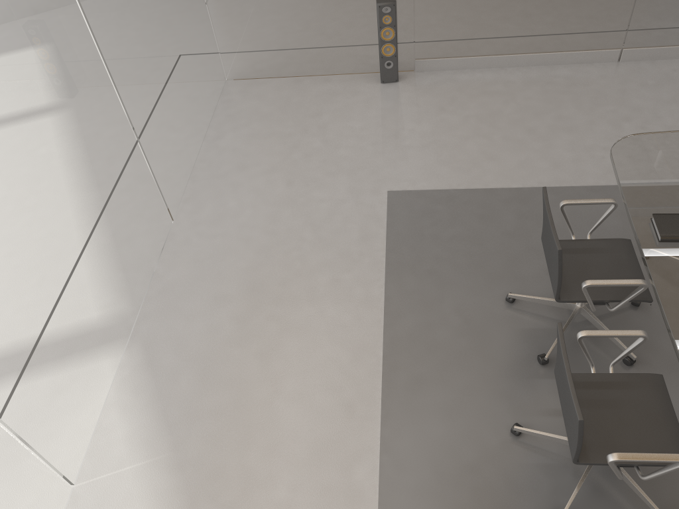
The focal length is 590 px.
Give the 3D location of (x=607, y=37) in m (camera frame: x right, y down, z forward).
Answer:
(2.20, -1.78, 4.83)

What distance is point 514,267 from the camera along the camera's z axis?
3.58 meters

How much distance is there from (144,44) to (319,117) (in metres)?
1.57

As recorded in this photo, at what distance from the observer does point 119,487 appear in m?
2.90

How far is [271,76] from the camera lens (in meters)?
5.35

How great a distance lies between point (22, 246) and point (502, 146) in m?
3.25

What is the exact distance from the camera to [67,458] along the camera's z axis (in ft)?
9.43

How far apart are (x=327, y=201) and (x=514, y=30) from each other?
224 centimetres

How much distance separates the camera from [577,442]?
7.20 ft

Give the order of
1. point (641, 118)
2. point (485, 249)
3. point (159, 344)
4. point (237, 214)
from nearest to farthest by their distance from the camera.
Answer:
point (159, 344) < point (485, 249) < point (237, 214) < point (641, 118)

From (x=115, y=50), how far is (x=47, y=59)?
0.69 m

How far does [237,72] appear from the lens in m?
5.34

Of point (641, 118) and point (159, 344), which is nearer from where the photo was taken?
point (159, 344)

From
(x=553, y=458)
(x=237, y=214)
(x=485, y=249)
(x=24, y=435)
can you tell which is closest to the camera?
(x=24, y=435)

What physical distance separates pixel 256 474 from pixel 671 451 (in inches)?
72.0

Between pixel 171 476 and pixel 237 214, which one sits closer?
pixel 171 476

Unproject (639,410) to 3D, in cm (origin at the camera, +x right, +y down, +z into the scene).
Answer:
(125, 65, 245)

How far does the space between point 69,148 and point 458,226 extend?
2343 millimetres

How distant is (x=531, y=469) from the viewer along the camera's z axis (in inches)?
108

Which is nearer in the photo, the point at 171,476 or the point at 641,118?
the point at 171,476

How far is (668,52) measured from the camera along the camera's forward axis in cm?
488

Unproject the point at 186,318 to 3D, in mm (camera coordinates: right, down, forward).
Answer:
(-928, 389, 3572)

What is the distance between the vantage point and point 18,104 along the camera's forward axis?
8.34ft
